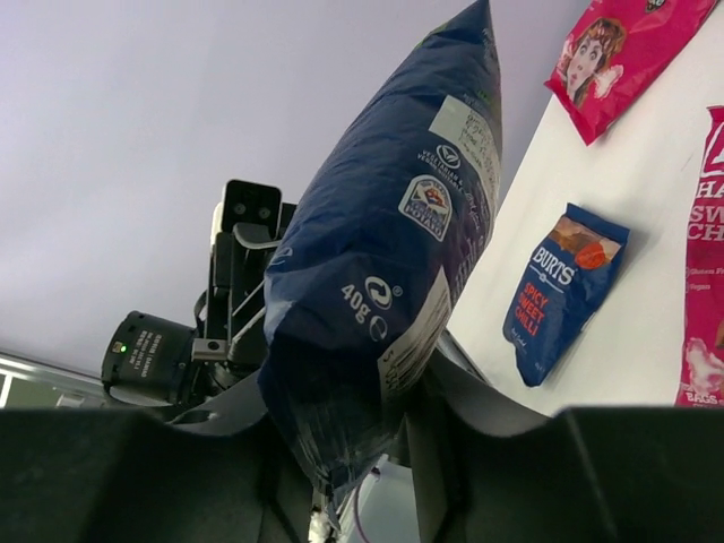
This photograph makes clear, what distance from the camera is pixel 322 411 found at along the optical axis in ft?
0.259

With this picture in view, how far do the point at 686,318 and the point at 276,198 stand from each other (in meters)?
0.309

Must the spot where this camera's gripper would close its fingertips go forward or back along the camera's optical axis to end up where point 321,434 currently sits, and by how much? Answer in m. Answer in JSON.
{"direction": "back", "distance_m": 0.068}

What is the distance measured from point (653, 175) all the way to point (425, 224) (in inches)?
18.31

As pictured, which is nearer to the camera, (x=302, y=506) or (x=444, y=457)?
(x=444, y=457)

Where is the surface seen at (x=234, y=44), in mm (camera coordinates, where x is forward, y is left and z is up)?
(674, 202, 356)

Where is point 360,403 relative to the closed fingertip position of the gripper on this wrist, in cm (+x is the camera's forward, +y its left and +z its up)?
(-6.8, -0.1, -0.4)

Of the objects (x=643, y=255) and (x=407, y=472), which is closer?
(x=643, y=255)

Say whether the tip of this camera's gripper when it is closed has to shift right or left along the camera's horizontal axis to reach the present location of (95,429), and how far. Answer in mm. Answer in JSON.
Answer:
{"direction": "left", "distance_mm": 19}

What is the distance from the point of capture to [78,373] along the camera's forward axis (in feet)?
2.514

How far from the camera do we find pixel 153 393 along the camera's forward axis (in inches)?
11.82

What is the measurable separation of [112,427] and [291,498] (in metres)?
0.054

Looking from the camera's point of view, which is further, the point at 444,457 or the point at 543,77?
the point at 543,77

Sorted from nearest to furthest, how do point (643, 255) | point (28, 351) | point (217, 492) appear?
point (217, 492)
point (643, 255)
point (28, 351)

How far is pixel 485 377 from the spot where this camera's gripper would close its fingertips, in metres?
0.511

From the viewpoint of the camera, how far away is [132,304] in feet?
2.471

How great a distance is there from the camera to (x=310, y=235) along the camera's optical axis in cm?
8.1

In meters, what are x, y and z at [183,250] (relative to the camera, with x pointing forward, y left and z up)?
(0.744, 0.308, 0.044)

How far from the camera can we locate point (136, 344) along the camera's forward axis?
0.995 feet

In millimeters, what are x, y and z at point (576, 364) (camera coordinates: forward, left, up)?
(460, -219, -92)

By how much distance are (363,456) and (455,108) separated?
81mm

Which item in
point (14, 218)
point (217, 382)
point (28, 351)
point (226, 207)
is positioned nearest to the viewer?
point (217, 382)

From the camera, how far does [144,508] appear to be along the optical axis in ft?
0.115

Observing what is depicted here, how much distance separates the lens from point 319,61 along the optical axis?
2.281 ft

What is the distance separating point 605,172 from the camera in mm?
520

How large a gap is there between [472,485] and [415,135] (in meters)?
0.071

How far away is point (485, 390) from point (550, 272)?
0.441 meters
